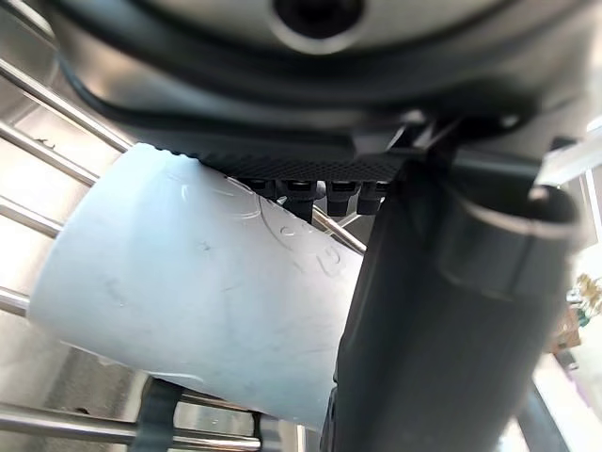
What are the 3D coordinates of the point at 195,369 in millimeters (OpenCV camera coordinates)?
(-39, 42, 92)

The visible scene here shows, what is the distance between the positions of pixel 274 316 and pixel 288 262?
0.062 feet

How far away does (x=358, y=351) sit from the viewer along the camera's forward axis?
63 millimetres

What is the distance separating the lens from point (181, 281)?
0.09m

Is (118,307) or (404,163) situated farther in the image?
(118,307)

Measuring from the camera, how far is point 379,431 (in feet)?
0.19

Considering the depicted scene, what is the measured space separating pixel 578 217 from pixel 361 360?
4.7 cm

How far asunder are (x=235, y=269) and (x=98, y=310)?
0.04 m

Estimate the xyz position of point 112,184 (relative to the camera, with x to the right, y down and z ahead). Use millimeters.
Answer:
(-61, -17, 85)

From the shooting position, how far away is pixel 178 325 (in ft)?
0.29

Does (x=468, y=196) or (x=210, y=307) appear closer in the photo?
(x=468, y=196)

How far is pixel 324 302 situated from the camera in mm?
98

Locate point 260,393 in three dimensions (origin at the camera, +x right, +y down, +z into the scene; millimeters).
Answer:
(-19, 53, 98)

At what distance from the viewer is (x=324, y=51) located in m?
0.04

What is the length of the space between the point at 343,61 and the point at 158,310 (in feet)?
0.27

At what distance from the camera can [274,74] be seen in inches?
1.74

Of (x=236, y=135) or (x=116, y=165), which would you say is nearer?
(x=236, y=135)

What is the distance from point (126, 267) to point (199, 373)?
0.04 meters

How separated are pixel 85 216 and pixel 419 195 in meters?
0.09

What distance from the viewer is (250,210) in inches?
3.84

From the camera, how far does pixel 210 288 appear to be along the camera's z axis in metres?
0.09
